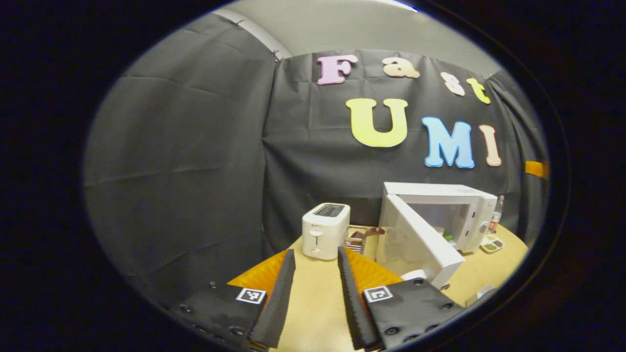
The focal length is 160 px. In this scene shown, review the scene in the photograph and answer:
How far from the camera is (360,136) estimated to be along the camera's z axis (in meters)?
0.77

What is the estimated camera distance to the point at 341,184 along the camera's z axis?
810 millimetres

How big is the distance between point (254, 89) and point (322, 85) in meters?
0.44

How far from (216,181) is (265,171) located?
34.5 centimetres

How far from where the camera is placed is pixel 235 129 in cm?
72.3

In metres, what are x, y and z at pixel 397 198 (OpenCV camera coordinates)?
(0.246, 0.065, 0.406)

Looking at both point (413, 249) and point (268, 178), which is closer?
point (413, 249)

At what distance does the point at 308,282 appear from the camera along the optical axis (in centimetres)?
35.2

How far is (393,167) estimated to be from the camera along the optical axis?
0.73 m

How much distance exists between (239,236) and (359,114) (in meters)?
1.00

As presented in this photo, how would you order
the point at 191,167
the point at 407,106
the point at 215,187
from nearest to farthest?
the point at 191,167, the point at 215,187, the point at 407,106

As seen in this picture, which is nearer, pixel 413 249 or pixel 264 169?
pixel 413 249

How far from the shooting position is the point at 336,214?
0.53 meters

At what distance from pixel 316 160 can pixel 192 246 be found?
0.80m

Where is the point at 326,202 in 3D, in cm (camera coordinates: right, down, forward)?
(7.4, 14.7, 84.4)

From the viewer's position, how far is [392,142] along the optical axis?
72.1 cm

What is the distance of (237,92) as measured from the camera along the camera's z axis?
2.293ft

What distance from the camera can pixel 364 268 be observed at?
9.2cm

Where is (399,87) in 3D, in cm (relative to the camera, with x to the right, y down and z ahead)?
(54.4, -64.9, 70.8)

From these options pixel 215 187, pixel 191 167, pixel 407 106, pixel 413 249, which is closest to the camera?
pixel 413 249

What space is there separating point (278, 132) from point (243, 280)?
929 mm

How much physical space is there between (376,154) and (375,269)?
75.2cm
